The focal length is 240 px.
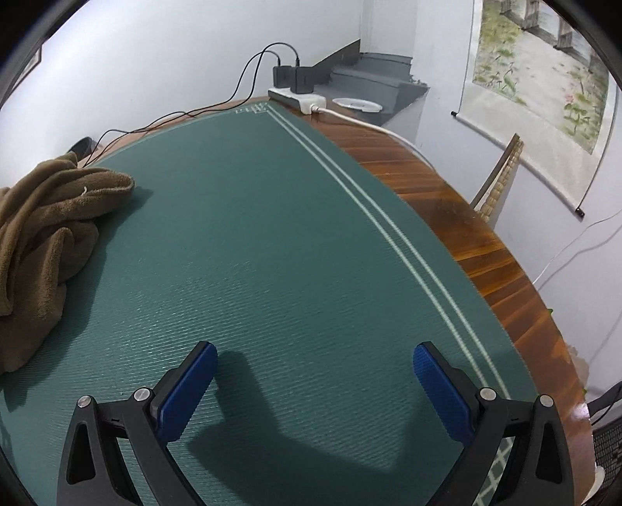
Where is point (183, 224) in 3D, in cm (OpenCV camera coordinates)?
(-12.7, -4.5, 20.2)

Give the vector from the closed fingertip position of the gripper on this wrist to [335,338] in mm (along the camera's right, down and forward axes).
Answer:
(11, 4, 11)

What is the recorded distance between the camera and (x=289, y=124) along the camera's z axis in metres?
0.392

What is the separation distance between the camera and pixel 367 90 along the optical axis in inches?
48.99

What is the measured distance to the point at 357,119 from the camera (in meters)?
0.431

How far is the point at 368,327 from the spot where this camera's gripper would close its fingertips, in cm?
3.7

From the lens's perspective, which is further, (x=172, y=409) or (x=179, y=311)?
(x=179, y=311)

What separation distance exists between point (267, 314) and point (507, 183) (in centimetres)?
115.4

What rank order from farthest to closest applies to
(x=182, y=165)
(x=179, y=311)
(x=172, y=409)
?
(x=182, y=165) > (x=179, y=311) > (x=172, y=409)

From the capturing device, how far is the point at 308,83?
437 millimetres

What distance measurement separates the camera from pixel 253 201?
228mm

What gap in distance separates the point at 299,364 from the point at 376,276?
3.34 inches

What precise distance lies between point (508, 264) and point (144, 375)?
32.9 centimetres

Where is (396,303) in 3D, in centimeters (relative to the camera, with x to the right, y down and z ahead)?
(5.5, 2.2, 15.7)

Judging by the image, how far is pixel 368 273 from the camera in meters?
0.173

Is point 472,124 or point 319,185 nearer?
point 319,185

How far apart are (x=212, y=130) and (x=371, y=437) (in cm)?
51.9

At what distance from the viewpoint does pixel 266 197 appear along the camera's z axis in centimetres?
23.2

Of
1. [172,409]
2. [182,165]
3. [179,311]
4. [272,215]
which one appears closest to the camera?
[172,409]

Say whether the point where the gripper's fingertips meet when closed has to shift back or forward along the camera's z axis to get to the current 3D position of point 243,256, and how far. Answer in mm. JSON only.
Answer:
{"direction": "forward", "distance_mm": 51}

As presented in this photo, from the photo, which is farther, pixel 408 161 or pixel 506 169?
pixel 506 169

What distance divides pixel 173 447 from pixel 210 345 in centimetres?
7.0

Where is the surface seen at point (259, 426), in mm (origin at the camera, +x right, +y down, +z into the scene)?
(-30, 82, 106)

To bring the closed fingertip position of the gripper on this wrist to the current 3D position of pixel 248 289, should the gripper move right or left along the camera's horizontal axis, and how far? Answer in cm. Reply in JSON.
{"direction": "left", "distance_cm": 4.7}

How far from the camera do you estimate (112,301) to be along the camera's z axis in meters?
0.144

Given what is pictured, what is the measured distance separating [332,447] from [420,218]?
210mm

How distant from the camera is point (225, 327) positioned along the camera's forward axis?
14.2 centimetres
